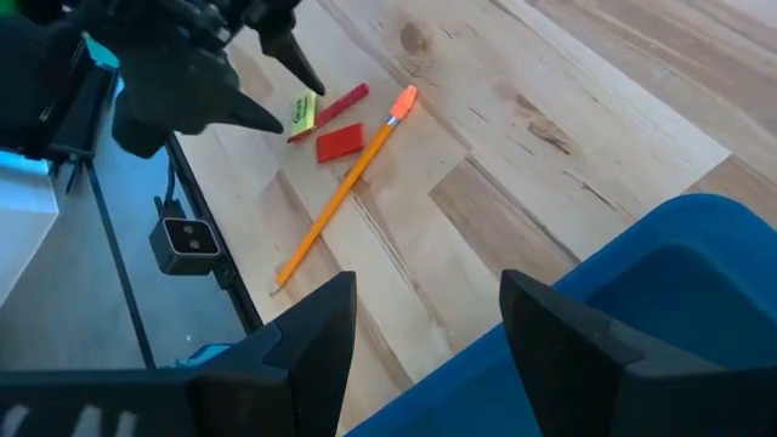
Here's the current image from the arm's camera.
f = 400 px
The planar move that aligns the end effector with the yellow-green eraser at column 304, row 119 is 9 cm left and 2 cm up.
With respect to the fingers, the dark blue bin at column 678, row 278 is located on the right.
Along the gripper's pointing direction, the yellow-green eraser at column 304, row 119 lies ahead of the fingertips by 25 cm.
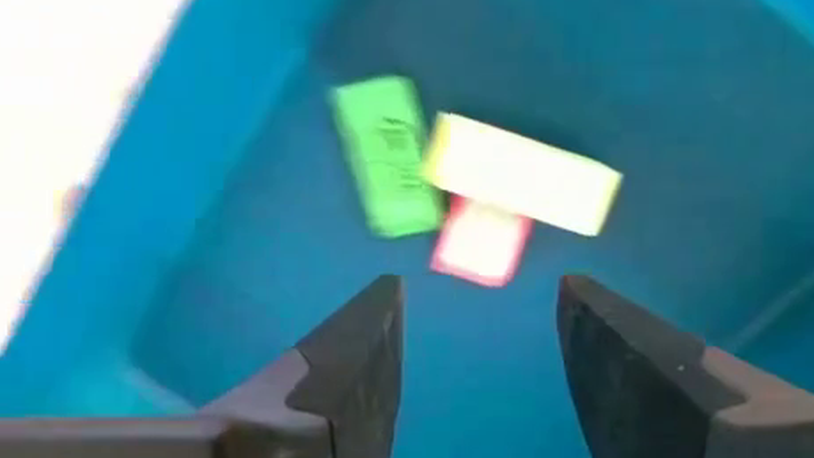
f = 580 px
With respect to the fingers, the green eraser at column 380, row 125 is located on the left.
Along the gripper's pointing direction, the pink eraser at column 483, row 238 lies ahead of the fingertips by 7 cm.
